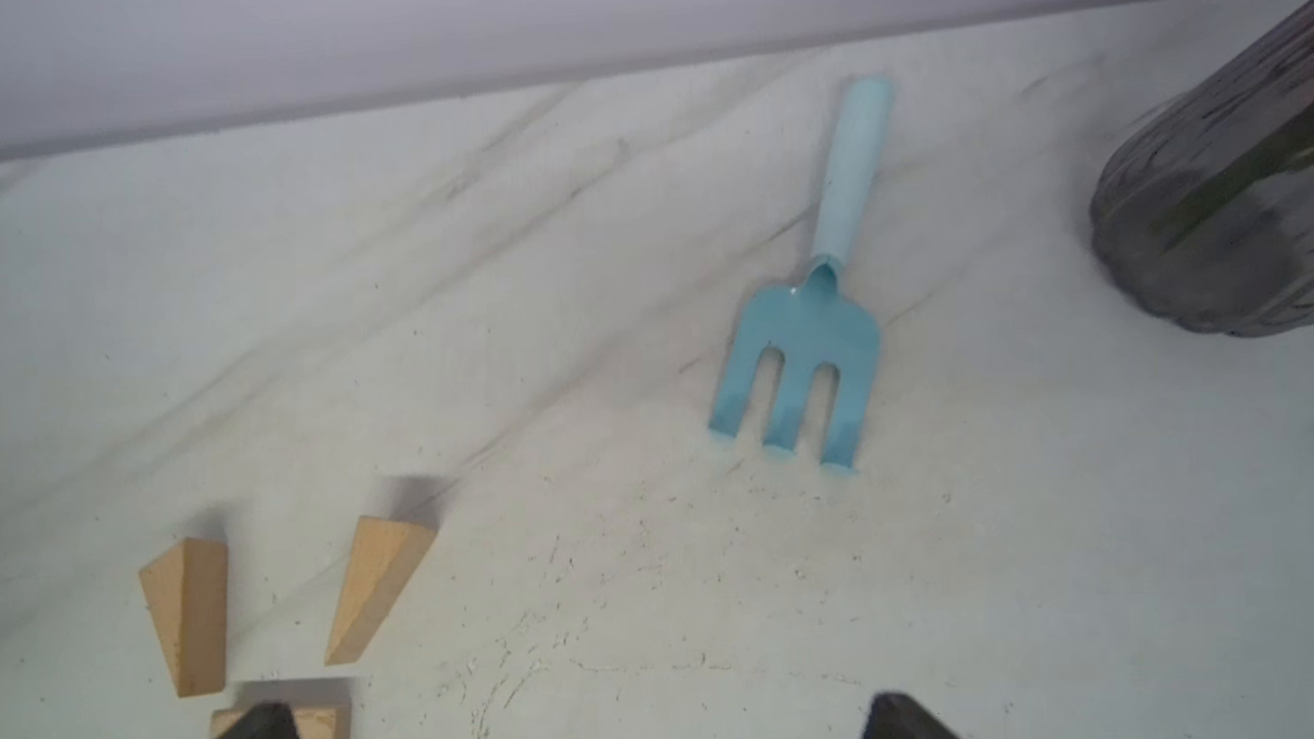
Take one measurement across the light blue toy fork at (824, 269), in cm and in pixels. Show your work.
True span ≈ 20.5 cm
Endpoints: (780, 449), (873, 77)
Span in pixels = √((873 - 780)² + (449 - 77)²) = 383 px
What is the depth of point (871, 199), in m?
0.323
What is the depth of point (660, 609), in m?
0.272
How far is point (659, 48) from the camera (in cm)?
39.3
